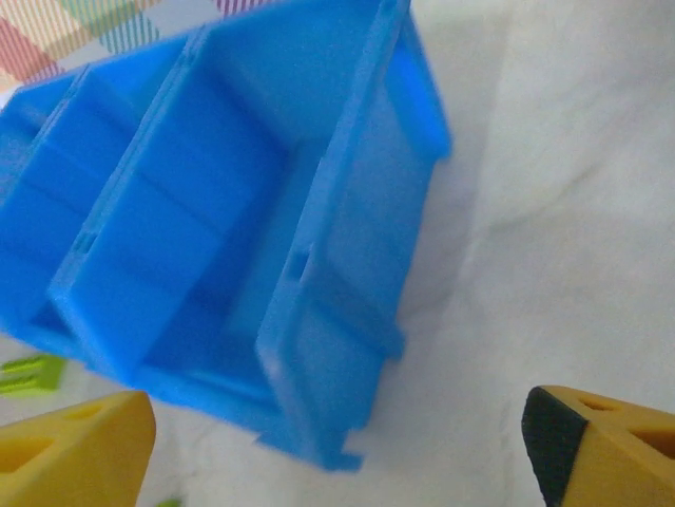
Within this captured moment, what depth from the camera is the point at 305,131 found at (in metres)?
0.339

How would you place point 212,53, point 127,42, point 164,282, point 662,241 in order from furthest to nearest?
point 127,42 > point 212,53 > point 164,282 > point 662,241

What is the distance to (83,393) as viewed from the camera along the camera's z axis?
344 millimetres

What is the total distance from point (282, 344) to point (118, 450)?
0.211ft

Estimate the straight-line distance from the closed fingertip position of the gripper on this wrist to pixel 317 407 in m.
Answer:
0.084

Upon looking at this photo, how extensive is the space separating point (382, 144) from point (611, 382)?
0.151 m

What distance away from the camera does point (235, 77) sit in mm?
298

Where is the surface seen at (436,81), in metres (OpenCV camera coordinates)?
(0.079, -0.132, 0.314)

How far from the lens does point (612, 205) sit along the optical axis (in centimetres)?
21.5

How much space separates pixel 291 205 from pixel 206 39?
12.7 cm

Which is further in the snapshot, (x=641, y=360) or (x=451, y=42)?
(x=451, y=42)

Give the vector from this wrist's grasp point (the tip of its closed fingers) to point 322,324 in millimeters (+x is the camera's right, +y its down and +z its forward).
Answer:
(-6, -7, 75)

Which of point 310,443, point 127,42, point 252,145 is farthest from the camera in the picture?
point 127,42

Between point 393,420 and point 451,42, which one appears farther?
point 451,42

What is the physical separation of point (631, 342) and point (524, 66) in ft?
0.638

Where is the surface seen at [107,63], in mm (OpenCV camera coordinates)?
(-188, -159, 341)

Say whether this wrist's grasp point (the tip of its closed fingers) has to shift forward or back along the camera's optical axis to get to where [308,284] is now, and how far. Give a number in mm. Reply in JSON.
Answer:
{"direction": "forward", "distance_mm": 52}

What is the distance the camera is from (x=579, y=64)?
26.2cm

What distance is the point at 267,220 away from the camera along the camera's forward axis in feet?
1.083

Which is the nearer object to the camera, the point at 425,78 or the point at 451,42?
the point at 425,78

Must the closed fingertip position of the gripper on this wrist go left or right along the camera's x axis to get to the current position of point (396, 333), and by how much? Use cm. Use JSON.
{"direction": "right", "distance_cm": 3.3}

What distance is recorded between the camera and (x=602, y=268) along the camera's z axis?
0.203 metres

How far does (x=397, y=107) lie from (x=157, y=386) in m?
0.201

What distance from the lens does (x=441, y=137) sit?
0.257 m

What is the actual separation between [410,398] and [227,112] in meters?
0.229

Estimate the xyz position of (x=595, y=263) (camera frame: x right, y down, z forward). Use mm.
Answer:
(132, 4, 206)

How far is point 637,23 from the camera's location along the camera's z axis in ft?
0.838
